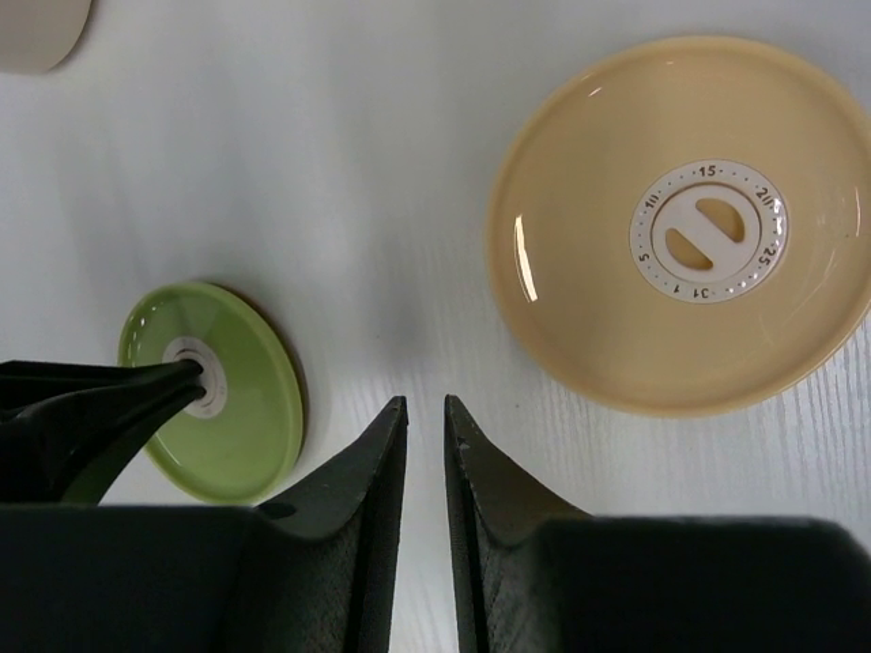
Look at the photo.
Decreasing the gripper's distance from the tan lid near (678, 245) requires a lateral move to the right.
the depth move for the green lid near (232, 448) to reach the tan lid near (678, 245), relative to the camera, is closer
If the tan lid near (678, 245) were picked up and set down at the green lid near (232, 448), it would have traveled across the image to the left.
